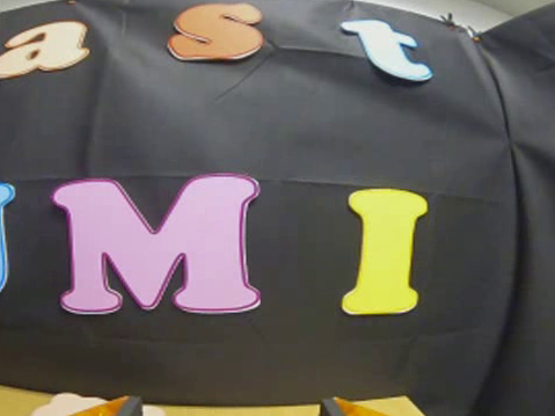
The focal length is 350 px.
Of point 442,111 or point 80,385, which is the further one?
point 442,111

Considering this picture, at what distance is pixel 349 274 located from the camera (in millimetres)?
641

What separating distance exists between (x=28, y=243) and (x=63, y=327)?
203 mm

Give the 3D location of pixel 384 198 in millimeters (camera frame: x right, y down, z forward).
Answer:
(208, -29, 663)

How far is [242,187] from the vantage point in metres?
0.609

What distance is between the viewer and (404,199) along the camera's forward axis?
67.3cm

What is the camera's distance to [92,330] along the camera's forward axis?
55.6 centimetres

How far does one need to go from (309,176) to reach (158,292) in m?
0.359

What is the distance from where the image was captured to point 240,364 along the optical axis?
0.599 metres

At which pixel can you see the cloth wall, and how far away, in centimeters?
(224, 354), 59.4 centimeters

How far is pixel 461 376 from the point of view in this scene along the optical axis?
690 millimetres

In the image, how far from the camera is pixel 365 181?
66.1cm

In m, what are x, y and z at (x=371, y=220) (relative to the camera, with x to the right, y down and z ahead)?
(0.179, 0.020, 0.654)

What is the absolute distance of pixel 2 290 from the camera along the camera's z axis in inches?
20.78

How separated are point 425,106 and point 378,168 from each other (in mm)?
244

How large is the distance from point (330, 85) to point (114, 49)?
1.477ft
